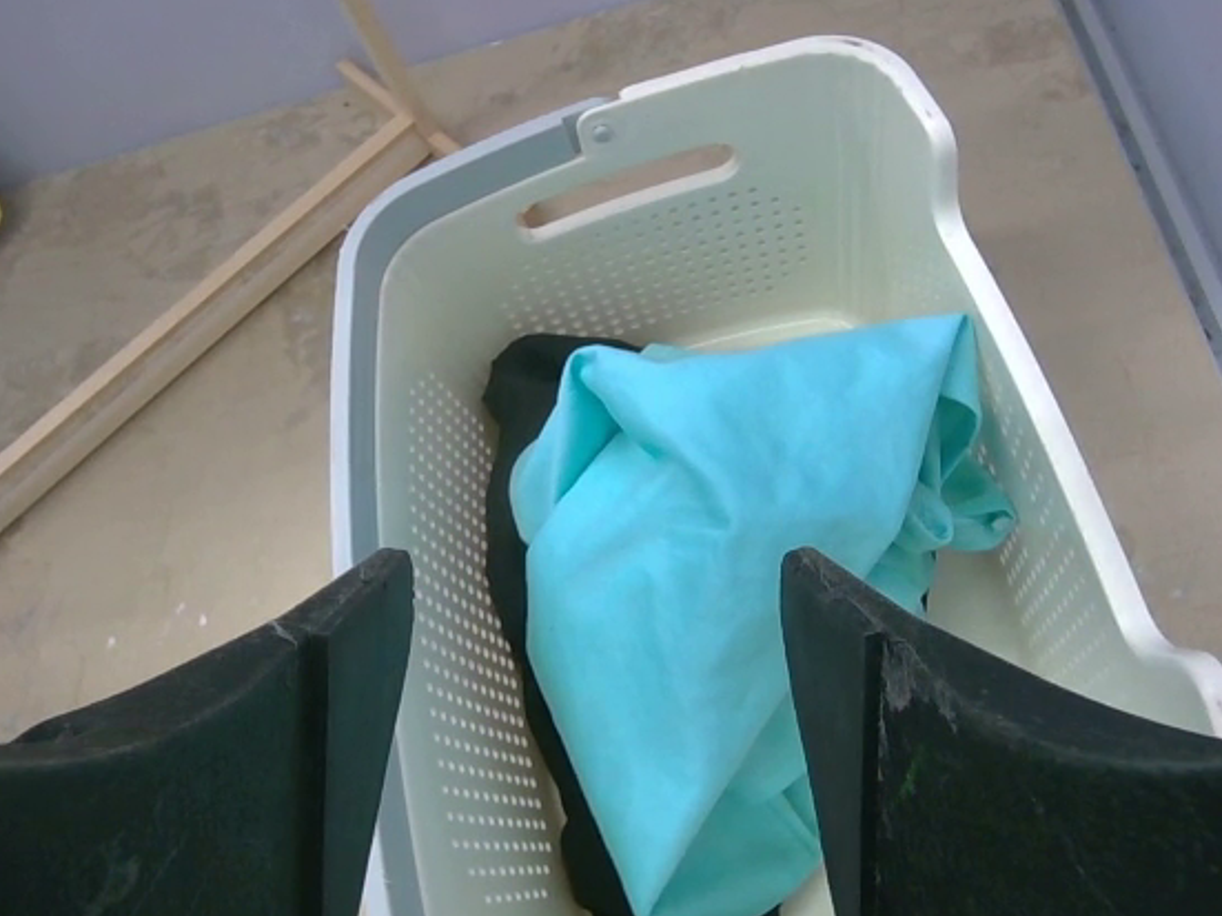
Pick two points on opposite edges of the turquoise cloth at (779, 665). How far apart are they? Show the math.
Physical size ≈ 23.5 cm
Edge pixels: (744, 353), (804, 878)
Size in the image = √((804 − 744)² + (878 − 353)²) = 528 px
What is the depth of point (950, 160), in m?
0.340
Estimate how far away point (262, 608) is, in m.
0.561
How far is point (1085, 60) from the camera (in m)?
0.569
